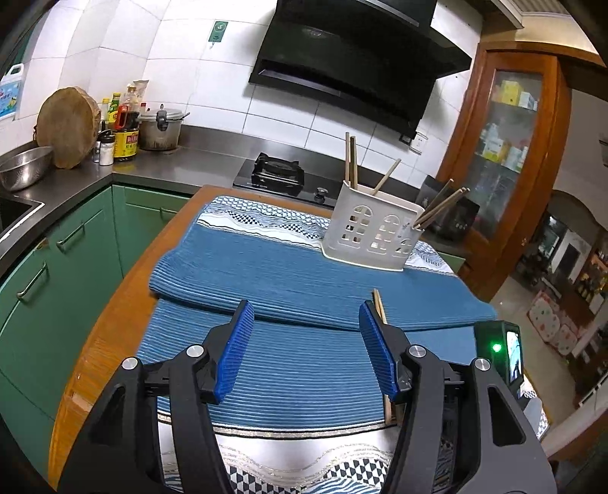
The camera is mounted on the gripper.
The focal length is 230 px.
1. How long would a straight line from the spot at x=427, y=81 to the spot at x=195, y=65 be? [inches] A rough figure will do.
Approx. 47 inches.
2. So how far away from us is the spot at x=304, y=113 in this picture? [inches] A rough figure will do.
Approx. 41 inches.
3. In terms of distance to the camera, which is greater: the spot at x=281, y=62 or the spot at x=251, y=258?
The spot at x=281, y=62.
